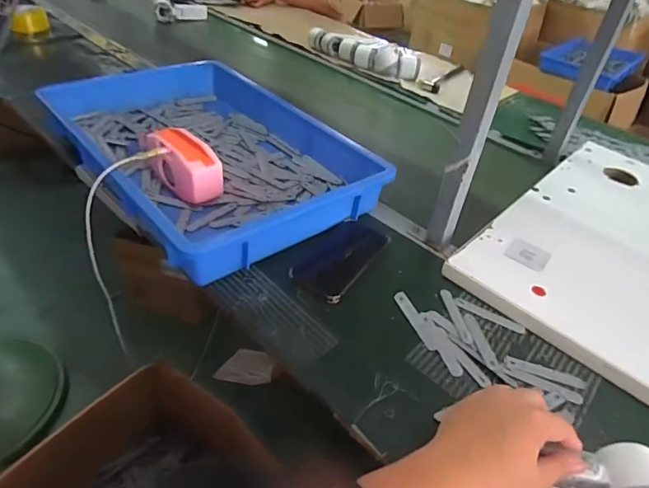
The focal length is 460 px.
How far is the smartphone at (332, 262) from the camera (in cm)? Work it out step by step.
Edge pixels: (365, 225), (308, 292)
Actual size across the line of sight ≈ 13.0 cm
Apparent size = √((365 - 308)² + (292 - 225)²) = 88 px
Depth = focal length × actual size / apparent size = 460 × 13.0 / 88 = 68.0 cm
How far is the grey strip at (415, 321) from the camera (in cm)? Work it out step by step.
Edge pixels: (396, 292), (436, 350)
Actual size across the line of sight ≈ 9.3 cm
Apparent size = √((436 - 396)² + (350 - 292)²) = 70 px
Depth = focal length × actual size / apparent size = 460 × 9.3 / 70 = 61.1 cm
